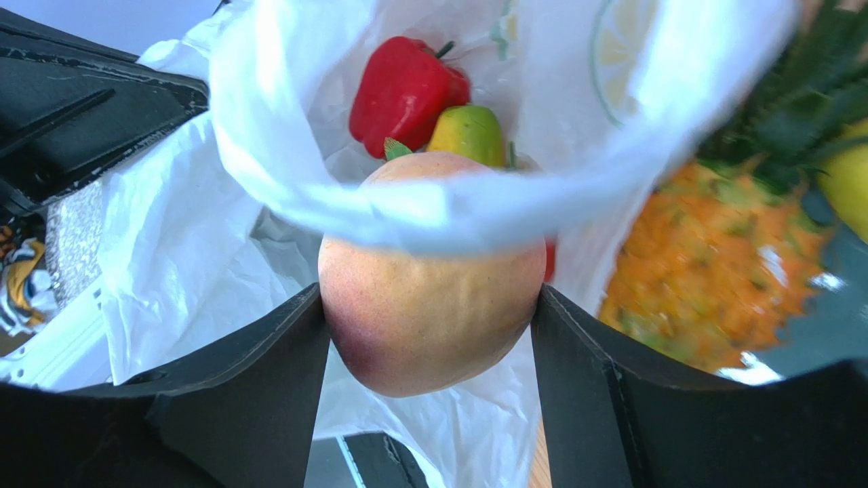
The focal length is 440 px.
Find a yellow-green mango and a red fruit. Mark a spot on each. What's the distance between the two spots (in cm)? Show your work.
Yellow-green mango: pixel (466, 132), depth ≈ 29.1 cm
Red fruit: pixel (403, 91), depth ≈ 30.9 cm
Gap across the image ≈ 5.4 cm
Depth gap = 30.9 − 29.1 = 1.8 cm
Distance = √(gap across the image² + depth gap²) = √(5.4² + 1.8²) = 5.7 cm
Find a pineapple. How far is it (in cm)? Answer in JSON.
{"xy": [714, 245], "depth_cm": 18.1}
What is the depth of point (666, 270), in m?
0.185
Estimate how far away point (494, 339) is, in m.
0.119
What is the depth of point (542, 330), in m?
0.122
